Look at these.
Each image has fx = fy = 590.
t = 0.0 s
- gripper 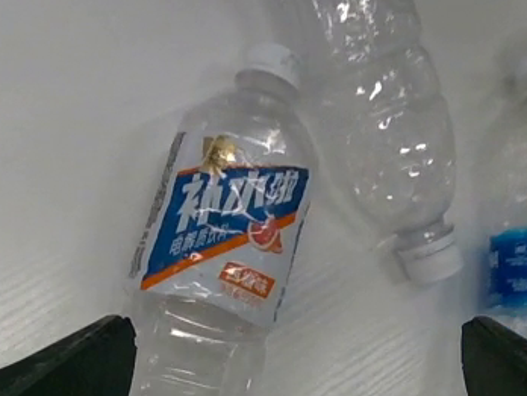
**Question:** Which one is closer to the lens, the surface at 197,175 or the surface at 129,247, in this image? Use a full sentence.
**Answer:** Between the surface at 197,175 and the surface at 129,247, the lens is nearest to the surface at 197,175.

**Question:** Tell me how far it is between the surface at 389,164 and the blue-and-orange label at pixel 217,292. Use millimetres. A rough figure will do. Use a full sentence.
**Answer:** As the crow flies, the surface at 389,164 to the blue-and-orange label at pixel 217,292 is 123 millimeters.

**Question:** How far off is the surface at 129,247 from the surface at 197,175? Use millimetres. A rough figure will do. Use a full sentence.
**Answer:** The actual distance between the surface at 197,175 and the surface at 129,247 is close to 68 millimeters.

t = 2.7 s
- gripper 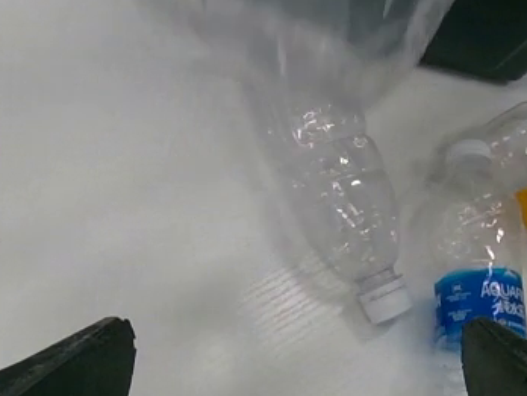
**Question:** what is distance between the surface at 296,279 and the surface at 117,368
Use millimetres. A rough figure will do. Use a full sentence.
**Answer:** From the surface at 296,279 to the surface at 117,368 it is 249 millimeters.

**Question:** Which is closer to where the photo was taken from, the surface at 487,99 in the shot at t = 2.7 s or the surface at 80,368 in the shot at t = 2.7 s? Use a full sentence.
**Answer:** Of the surface at 487,99 in the shot at t = 2.7 s and the surface at 80,368 in the shot at t = 2.7 s, the shallower in depth is the surface at 80,368 in the shot at t = 2.7 s.

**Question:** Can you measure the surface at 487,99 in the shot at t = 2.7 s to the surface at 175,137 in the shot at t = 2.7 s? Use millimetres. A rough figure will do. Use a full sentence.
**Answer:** The segment joining the surface at 487,99 in the shot at t = 2.7 s and the surface at 175,137 in the shot at t = 2.7 s has a length of 269 millimeters.

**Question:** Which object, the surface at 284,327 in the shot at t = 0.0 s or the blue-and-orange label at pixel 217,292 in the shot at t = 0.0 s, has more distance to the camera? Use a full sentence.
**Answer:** From the camera's viewpoint, the farther of the surface at 284,327 in the shot at t = 0.0 s and the blue-and-orange label at pixel 217,292 in the shot at t = 0.0 s is the surface at 284,327 in the shot at t = 0.0 s.

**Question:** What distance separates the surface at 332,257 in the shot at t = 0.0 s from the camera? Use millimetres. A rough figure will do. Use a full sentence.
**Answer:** From where the picture was taken, the surface at 332,257 in the shot at t = 0.0 s is about 313 millimeters away.

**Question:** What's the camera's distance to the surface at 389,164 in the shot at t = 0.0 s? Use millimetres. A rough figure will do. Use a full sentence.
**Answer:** The distance from the camera to the surface at 389,164 in the shot at t = 0.0 s is 306 millimeters.

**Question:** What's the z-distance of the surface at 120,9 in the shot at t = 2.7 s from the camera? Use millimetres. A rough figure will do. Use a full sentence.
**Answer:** The surface at 120,9 in the shot at t = 2.7 s appears at a camera distance of 447 millimeters.

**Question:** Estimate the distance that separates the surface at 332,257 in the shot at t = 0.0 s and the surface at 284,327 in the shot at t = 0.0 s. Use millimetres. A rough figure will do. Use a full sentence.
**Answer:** The direct distance between the surface at 332,257 in the shot at t = 0.0 s and the surface at 284,327 in the shot at t = 0.0 s works out to 46 millimeters.

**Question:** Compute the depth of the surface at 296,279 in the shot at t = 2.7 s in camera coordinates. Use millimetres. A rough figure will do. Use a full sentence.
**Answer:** The camera sees the surface at 296,279 in the shot at t = 2.7 s at a depth of 382 millimeters.

